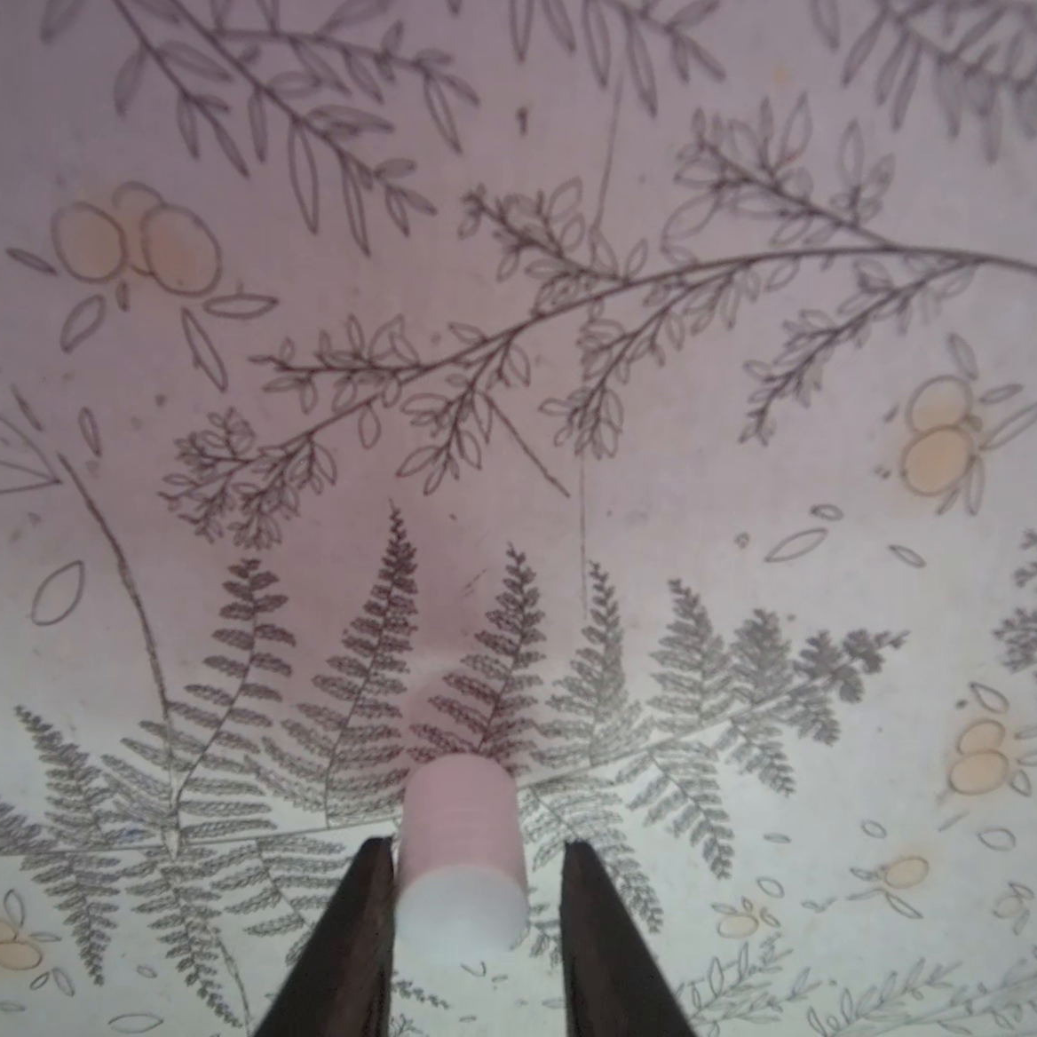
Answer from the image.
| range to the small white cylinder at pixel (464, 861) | 3.2 in. |
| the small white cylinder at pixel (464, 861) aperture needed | 0.7 in. |
